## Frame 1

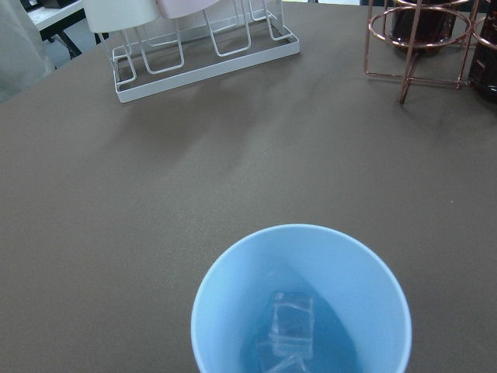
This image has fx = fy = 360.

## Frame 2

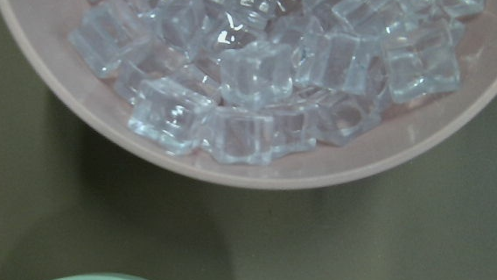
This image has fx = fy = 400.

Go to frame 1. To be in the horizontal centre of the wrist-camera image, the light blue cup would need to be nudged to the left.
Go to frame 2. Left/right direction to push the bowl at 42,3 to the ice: right.
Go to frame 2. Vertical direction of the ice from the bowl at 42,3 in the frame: down
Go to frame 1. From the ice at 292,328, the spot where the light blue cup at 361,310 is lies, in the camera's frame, 2.7cm to the right, 1.7cm up and 2.4cm back.
